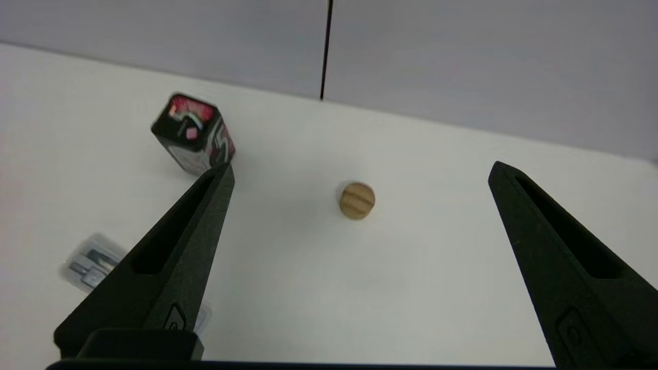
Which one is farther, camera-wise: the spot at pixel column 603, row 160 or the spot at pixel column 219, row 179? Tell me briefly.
The spot at pixel column 603, row 160, it's more distant.
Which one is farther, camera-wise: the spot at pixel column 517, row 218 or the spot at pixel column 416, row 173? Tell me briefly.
The spot at pixel column 416, row 173, it's more distant.
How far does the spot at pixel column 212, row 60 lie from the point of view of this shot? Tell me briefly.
The depth is 344 mm.
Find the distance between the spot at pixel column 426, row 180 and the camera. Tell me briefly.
Approximately 352 mm.
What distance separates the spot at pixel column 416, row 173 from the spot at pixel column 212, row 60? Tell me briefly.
Just about 244 mm.
